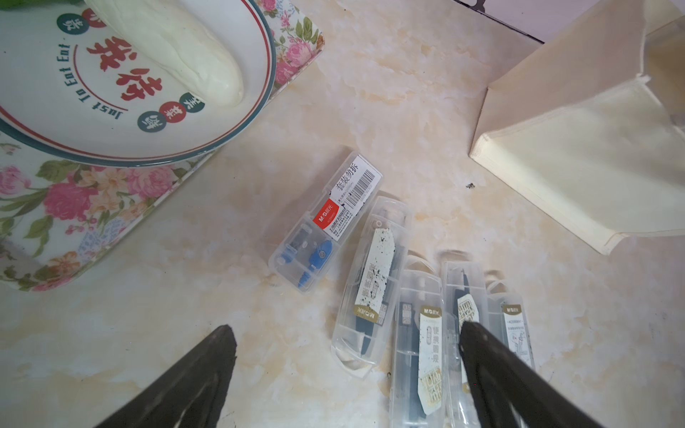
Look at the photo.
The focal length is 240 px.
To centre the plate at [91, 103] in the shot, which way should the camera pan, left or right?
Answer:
left
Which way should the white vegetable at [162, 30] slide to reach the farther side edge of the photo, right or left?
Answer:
right
